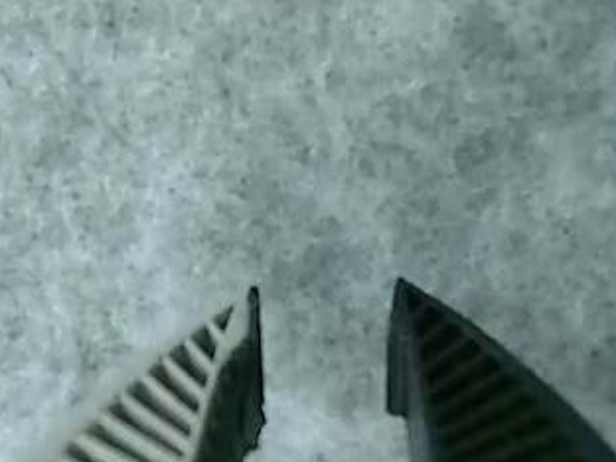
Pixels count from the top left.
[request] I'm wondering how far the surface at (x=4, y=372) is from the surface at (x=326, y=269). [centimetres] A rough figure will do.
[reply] 5
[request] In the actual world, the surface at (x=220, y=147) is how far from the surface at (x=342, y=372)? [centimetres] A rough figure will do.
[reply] 4
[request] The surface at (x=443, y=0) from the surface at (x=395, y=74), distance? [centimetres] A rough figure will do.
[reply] 1
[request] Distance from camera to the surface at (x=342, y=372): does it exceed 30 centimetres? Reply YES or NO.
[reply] NO.
